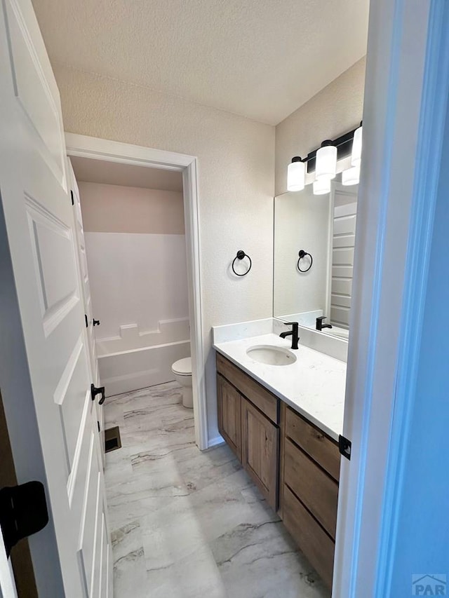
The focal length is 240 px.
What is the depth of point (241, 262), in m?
1.873
